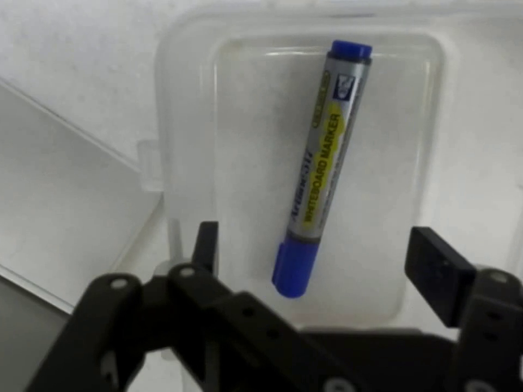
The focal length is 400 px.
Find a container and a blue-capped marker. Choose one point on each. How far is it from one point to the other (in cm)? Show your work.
Container: at (381, 163), depth ≈ 20.0 cm
Blue-capped marker: at (322, 163), depth ≈ 18.0 cm
Offset across the image ≈ 3.4 cm
Depth offset = 20.0 - 18.0 = 2.0 cm
Distance = sqrt(offset across the image^2 + depth offset^2) = sqrt(3.4^2 + 2.0^2) = 3.9 cm
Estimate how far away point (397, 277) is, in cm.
22.3
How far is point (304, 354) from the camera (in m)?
0.08
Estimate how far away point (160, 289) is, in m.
0.12
